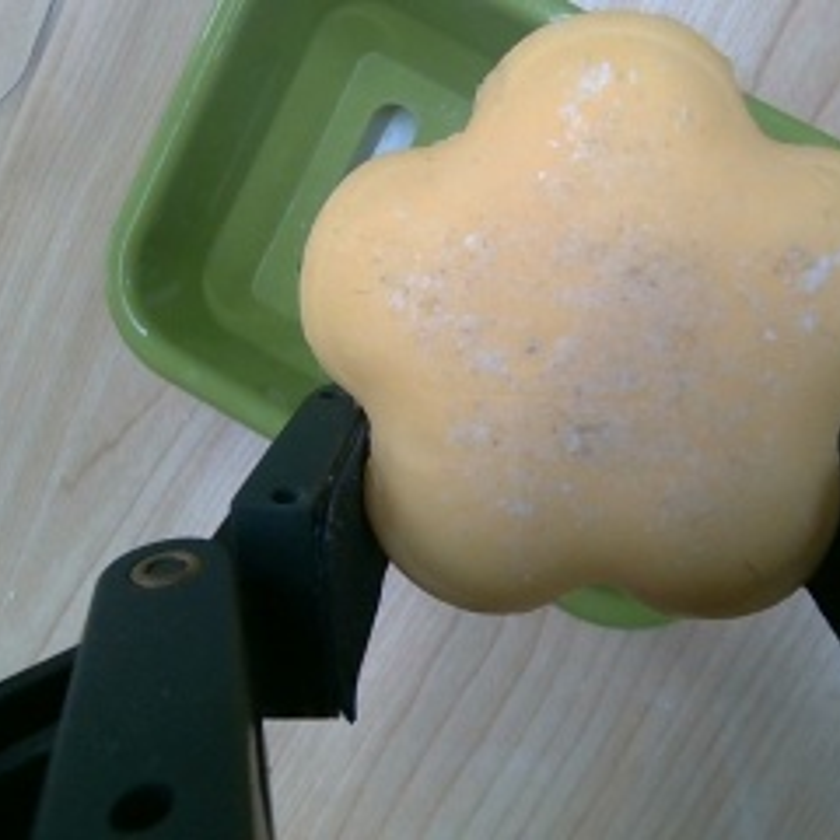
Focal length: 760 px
Getting the flower-shaped orange soap at (617,285) to the green soap dish at (323,78) means moving it which way on screen, right or left?
Answer: Left
Which way does the flower-shaped orange soap at (617,285) have to go in the picture to reach the green soap dish at (323,78)? Up or down?
Answer: Up
Is the width of the flower-shaped orange soap at (617,285) greater than 3 in?
Answer: No
which direction in depth does the flower-shaped orange soap at (617,285) travel to get to the green soap dish at (323,78): farther from the camera or closer to it?
Answer: Farther
